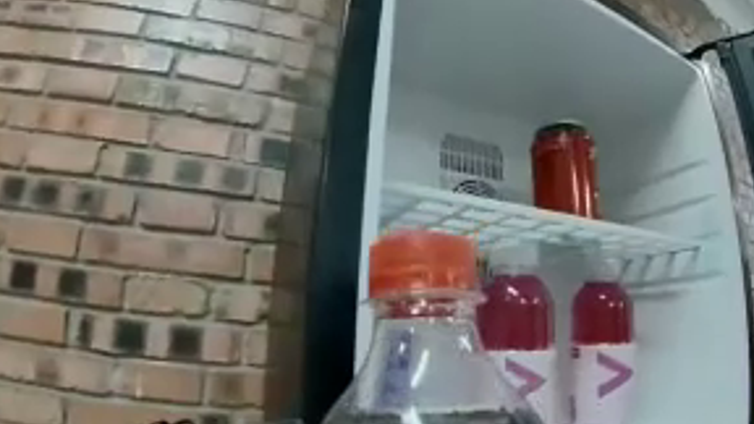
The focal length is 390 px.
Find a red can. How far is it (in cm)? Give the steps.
Location: (564, 153)
Endpoints: (532, 171), (595, 167)
Span in the image = √((595 - 532)² + (171 - 167)²) = 63 px
Real span ≈ 6.2 cm
Depth = focal length × real span / span in the image = 390 × 6.2 / 63 = 38.4 cm
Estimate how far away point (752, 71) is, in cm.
31.7
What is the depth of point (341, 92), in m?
0.187
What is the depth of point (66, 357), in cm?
42.6
